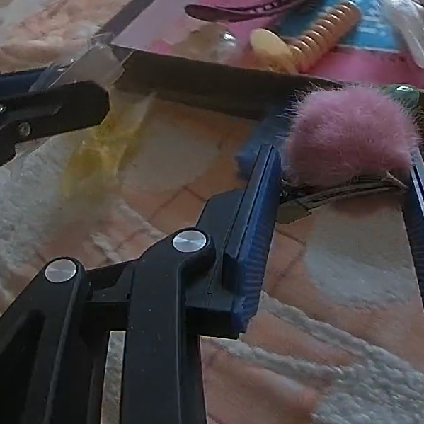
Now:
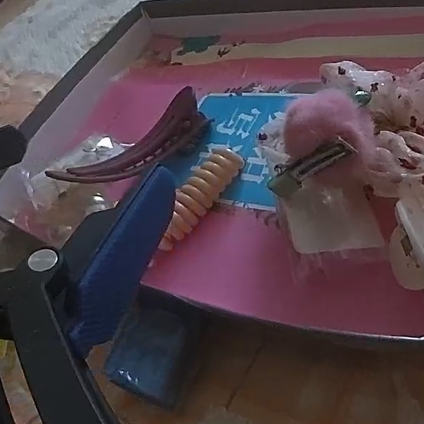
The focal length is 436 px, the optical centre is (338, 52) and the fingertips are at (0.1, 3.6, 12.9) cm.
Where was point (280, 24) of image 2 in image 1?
out of view
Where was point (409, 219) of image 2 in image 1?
out of view
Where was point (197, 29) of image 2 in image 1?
out of view
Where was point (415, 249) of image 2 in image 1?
out of view
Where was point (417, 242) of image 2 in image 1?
out of view
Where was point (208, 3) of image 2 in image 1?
out of view
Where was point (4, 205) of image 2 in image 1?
[135, 41]
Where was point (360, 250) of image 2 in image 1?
out of view
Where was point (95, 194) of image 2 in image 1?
[225, 33]
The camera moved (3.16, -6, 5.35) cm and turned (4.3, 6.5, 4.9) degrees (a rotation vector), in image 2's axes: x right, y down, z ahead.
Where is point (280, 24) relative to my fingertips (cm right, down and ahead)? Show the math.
Same point in image 1: out of view, so can't triangulate
Estimated depth ≈ 32.7 cm
Right of the camera = (x − centre x) × depth ÷ focal length = (280 − 338) × 32.7 ÷ 436 = -4.4 cm
Down from the camera = (y − centre y) × depth ÷ focal length = (24 − 52) × 32.7 ÷ 436 = -2.1 cm
From the fingertips = (right, down, depth) − fingertips = (-4.4, -2.1, 32.7) − (0.1, 3.6, 12.9) = (-4.5, -5.7, 19.8) cm
Between the fingers? no
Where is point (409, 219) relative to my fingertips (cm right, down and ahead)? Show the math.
Same point in image 1: out of view, so can't triangulate
Estimated depth ≈ 15.2 cm
Right of the camera ≈ 2.6 cm
Down from the camera ≈ 6.2 cm
From the fingertips = (right, down, depth) − fingertips = (2.6, 6.2, 15.2) − (0.1, 3.6, 12.9) = (2.5, 2.6, 2.3) cm
Between the fingers? no
